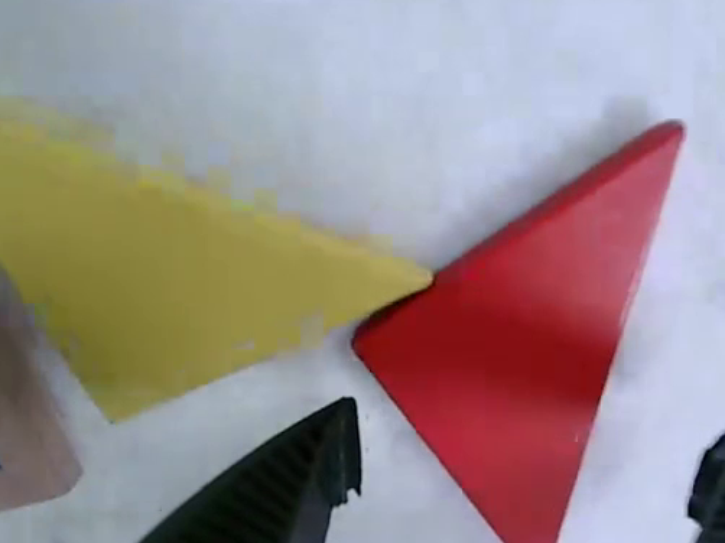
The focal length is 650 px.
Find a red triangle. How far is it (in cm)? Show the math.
Pixel: (523, 342)
Opposite edges: (416, 293), (614, 356)
Apparent size = √((614 - 416)² + (356 - 293)²) = 208 px
True size ≈ 3.8 cm
Depth = focal length · true size / apparent size = 650 · 3.8 / 208 = 11.9 cm
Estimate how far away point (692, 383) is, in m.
0.130
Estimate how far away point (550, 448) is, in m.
0.126
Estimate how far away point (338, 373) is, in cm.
13.1
